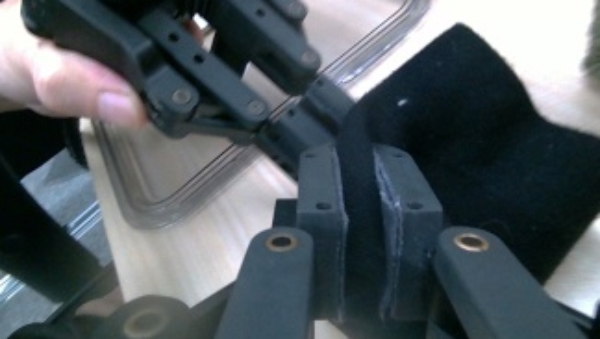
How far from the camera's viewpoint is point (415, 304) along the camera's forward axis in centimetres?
7.5

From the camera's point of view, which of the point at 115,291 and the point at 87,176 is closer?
the point at 115,291

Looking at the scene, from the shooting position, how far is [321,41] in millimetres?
228

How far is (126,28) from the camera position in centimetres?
12.5

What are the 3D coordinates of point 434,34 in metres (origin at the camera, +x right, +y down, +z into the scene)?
(0.067, -0.067, 0.195)

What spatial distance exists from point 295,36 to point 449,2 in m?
0.100

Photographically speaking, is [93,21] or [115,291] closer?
[93,21]

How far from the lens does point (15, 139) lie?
1.243m

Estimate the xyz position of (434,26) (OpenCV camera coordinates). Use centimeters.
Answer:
(6.8, -7.2, 19.7)

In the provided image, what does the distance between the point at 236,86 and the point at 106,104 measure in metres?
0.043

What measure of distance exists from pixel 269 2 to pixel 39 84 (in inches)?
3.38

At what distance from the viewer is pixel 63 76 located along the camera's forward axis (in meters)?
0.133

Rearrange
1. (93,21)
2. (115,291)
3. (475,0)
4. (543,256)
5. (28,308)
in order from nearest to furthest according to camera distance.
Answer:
(543,256) < (93,21) < (475,0) < (115,291) < (28,308)

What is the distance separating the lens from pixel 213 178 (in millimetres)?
199

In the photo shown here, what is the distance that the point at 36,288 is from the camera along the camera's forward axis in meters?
0.430

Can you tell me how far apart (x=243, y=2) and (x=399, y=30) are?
9.2cm

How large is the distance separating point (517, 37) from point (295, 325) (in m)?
0.173

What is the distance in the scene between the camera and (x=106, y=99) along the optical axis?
0.439 feet

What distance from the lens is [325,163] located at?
0.091 m

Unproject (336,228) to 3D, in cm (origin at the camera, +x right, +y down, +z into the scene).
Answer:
(0.7, 1.0, 7.2)

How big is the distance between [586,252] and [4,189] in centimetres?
43.5

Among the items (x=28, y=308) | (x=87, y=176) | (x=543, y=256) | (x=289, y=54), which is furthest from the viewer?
(x=87, y=176)

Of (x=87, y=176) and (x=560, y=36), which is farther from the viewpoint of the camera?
(x=87, y=176)
